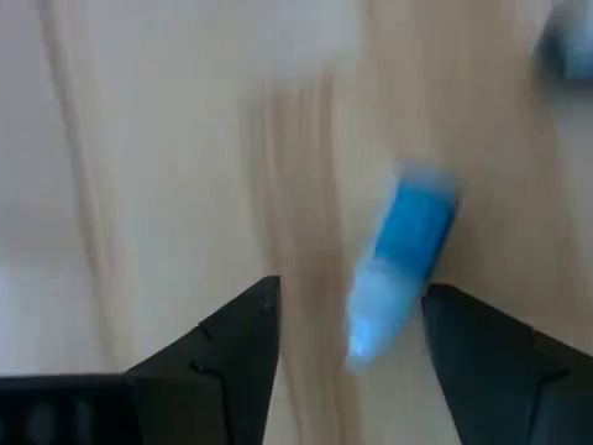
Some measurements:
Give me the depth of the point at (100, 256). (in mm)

157 millimetres

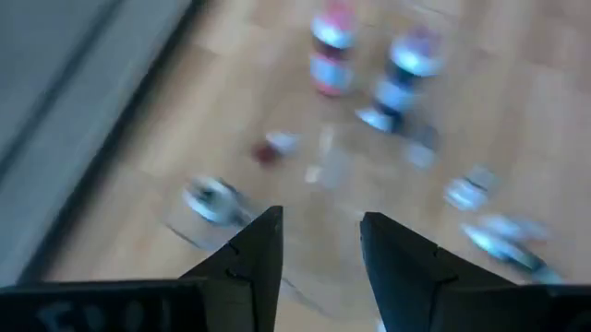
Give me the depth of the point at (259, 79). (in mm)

430 millimetres

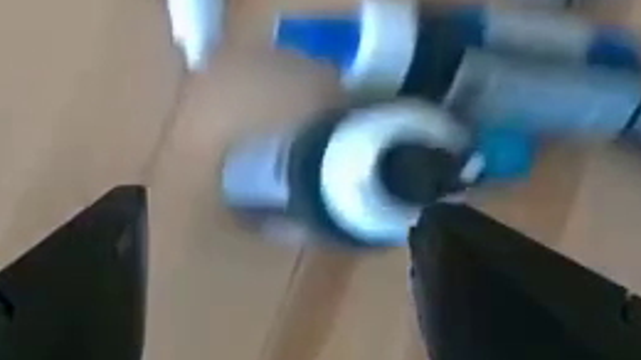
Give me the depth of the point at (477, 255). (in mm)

91 millimetres

